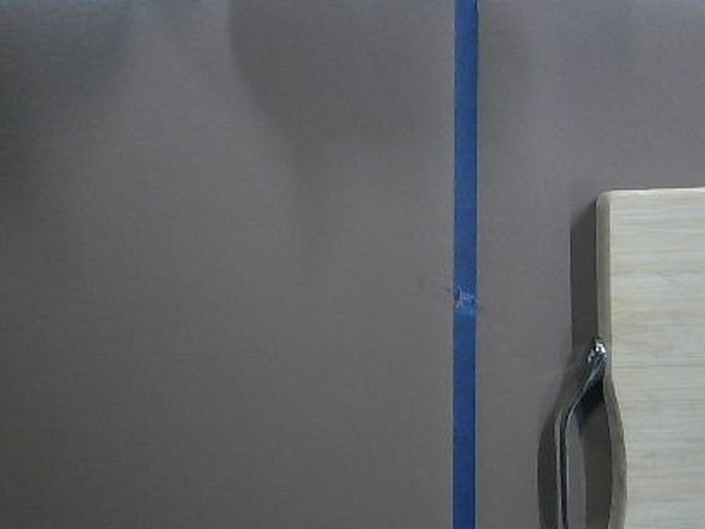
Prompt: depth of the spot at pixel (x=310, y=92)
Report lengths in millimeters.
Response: 350

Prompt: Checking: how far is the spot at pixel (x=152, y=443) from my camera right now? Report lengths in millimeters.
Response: 352

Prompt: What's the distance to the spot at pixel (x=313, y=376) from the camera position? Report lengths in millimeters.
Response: 350

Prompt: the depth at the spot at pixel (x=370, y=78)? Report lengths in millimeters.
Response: 349

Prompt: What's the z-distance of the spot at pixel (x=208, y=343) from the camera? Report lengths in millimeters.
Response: 351

